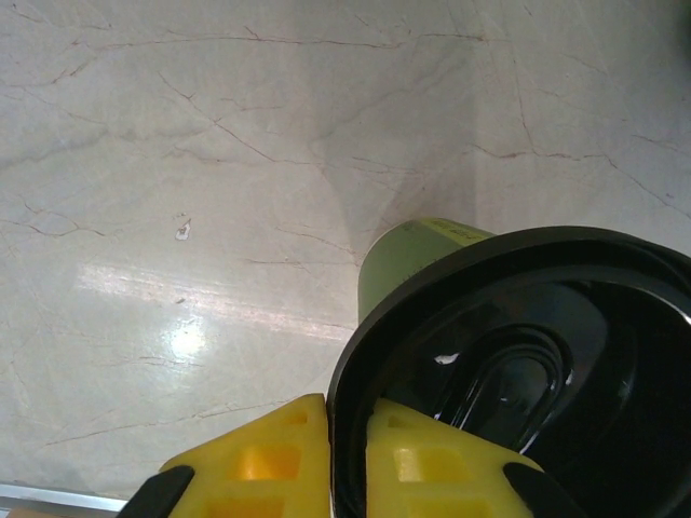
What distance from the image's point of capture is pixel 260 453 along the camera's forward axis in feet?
0.23

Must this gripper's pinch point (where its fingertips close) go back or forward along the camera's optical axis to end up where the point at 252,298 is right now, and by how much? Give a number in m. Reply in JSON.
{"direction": "forward", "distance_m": 0.120}

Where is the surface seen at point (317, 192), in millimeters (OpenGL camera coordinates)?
(-11, 32, -200)

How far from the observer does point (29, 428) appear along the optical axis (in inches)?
8.88

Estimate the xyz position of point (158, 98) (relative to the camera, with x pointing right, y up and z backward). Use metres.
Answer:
(-0.080, 0.071, -0.184)

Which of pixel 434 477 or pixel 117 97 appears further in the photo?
pixel 117 97

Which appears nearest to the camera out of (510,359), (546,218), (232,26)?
(510,359)

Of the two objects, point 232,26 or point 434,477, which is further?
point 232,26

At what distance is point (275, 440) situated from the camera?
0.232ft

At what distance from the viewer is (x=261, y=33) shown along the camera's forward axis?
17.9cm

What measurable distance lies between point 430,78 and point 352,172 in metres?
0.05

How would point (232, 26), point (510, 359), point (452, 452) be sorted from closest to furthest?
point (452, 452) < point (510, 359) < point (232, 26)

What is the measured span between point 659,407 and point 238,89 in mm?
183

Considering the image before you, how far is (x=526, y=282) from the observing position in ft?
0.26

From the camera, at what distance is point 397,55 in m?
0.18

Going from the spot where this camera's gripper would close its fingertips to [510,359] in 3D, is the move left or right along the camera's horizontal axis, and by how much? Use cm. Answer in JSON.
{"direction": "right", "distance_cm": 4.1}

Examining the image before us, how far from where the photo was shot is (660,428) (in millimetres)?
98

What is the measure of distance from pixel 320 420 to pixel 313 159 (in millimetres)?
140

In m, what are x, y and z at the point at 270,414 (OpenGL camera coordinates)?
(-0.013, -0.030, -0.081)

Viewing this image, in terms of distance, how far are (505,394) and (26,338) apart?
225 millimetres

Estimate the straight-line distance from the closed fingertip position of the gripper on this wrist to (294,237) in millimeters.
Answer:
124

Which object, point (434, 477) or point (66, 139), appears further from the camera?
point (66, 139)

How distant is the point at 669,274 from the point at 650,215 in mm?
165

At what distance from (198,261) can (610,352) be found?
0.17 meters

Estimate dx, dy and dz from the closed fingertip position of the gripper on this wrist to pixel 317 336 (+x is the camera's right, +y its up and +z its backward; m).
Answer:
(-0.013, -0.004, -0.128)

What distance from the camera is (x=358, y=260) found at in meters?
0.21

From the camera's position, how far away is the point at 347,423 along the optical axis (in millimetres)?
86
